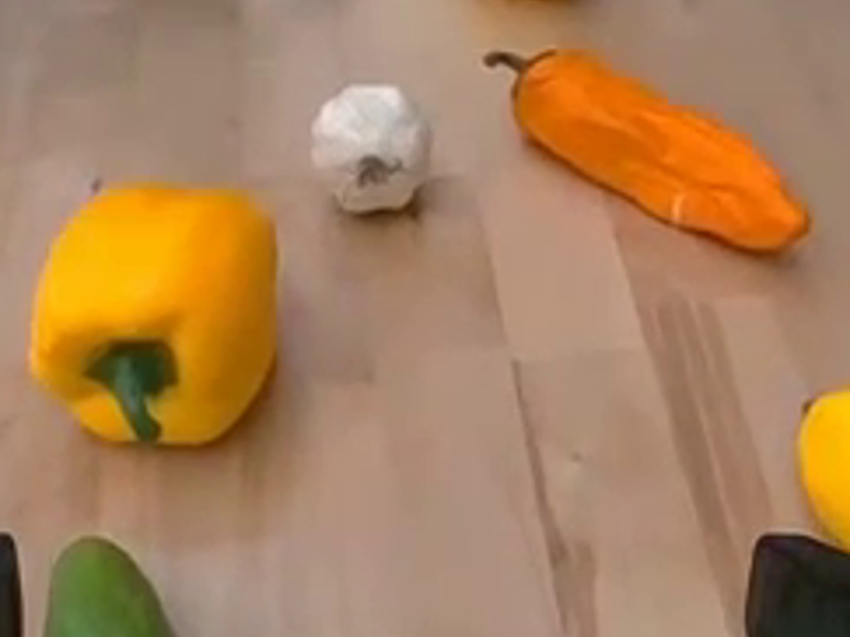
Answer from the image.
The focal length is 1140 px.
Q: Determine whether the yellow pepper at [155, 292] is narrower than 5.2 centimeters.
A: no
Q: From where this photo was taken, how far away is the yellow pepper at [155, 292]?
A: 332 millimeters
